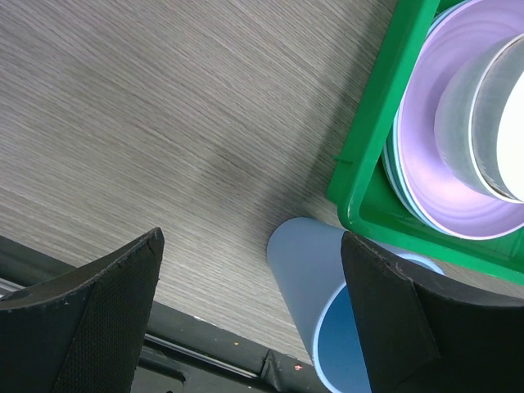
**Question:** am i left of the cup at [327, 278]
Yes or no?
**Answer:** Yes

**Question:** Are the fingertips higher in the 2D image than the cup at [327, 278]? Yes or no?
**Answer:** Yes

